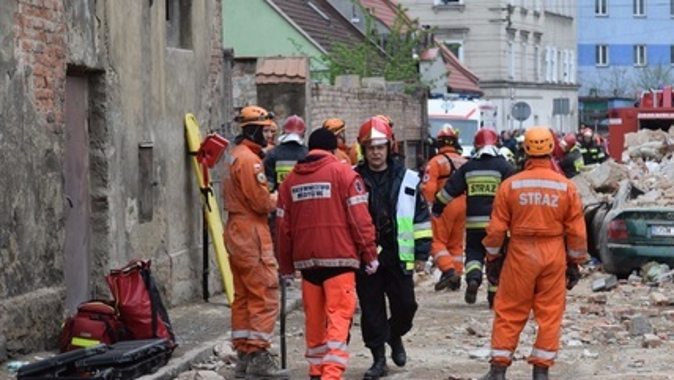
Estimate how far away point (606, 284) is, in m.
20.969
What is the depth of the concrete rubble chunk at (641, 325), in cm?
1621.9
